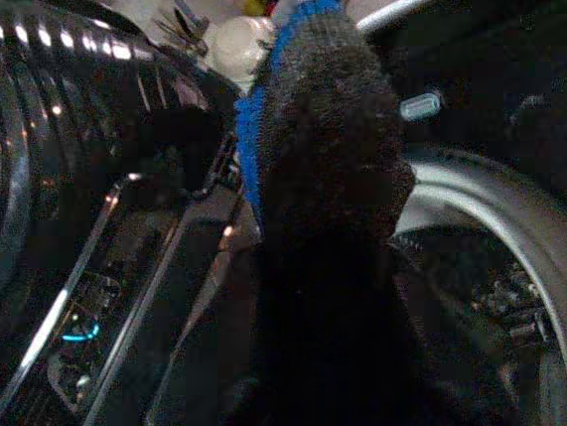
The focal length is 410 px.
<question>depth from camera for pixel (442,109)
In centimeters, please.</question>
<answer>37.2</answer>
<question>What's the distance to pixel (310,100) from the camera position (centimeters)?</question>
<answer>6.6</answer>
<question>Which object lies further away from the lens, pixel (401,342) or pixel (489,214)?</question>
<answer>pixel (489,214)</answer>
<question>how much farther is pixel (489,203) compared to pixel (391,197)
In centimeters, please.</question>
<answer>30.4</answer>
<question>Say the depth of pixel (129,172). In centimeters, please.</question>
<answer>37.6</answer>
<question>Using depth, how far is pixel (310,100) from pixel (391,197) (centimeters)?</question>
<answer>2.2</answer>
